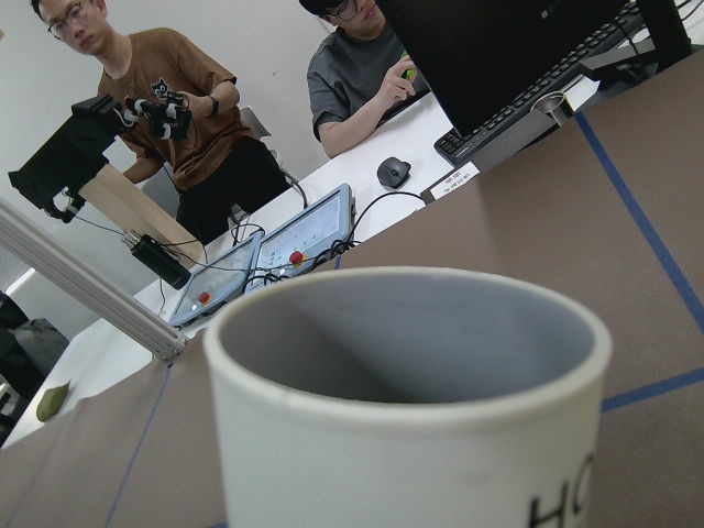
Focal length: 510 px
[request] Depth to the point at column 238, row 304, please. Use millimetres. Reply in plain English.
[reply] The depth of the point at column 238, row 304 is 128 mm.
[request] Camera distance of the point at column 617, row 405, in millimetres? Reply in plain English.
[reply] The point at column 617, row 405 sits 378 mm from the camera.
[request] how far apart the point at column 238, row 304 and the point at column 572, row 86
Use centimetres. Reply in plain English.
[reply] The point at column 238, row 304 and the point at column 572, row 86 are 94.1 cm apart.
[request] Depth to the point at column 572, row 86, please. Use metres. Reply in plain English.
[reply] Relative to the camera, the point at column 572, row 86 sits at a depth of 0.906 m.
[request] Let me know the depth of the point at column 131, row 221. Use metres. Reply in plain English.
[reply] Measured from the camera, the point at column 131, row 221 is 1.579 m away.
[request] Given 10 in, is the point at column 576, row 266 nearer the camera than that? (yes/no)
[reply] No
